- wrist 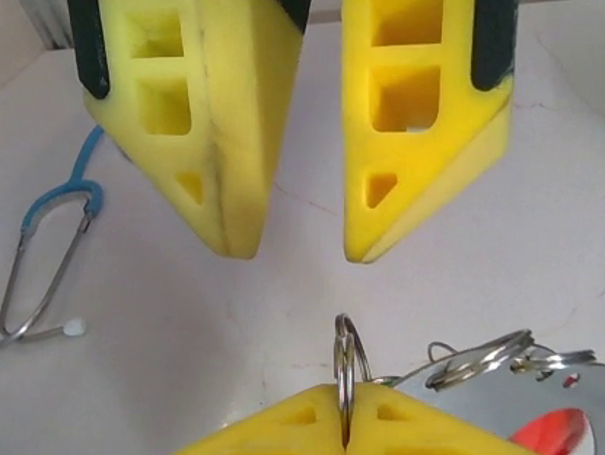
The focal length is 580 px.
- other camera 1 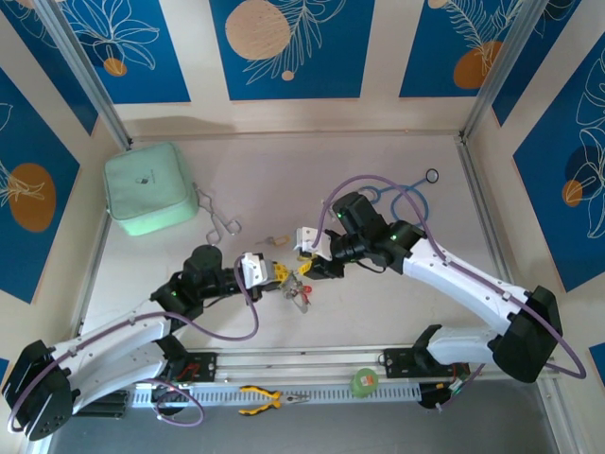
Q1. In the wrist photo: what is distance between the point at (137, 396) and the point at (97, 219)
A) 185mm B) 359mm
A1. A

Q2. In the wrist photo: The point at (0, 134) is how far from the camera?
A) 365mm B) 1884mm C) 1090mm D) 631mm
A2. D

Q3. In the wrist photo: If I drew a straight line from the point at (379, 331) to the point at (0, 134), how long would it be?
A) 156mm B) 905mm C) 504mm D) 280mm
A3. C

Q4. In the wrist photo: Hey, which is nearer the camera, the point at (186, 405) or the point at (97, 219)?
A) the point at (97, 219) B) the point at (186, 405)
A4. B

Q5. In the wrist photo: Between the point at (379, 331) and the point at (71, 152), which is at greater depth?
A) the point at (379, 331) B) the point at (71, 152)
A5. B

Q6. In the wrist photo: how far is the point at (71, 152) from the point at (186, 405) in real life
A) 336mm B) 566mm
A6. A

